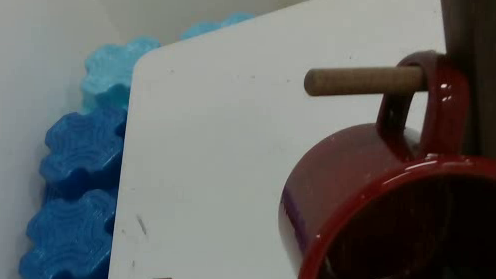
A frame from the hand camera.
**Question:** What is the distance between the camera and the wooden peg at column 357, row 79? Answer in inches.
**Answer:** 8.5 in

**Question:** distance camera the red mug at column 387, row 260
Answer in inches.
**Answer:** 11.6 in

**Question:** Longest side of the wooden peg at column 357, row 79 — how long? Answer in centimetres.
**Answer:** 4.5 cm

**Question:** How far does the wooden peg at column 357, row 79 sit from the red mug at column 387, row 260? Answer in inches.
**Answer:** 4.3 in

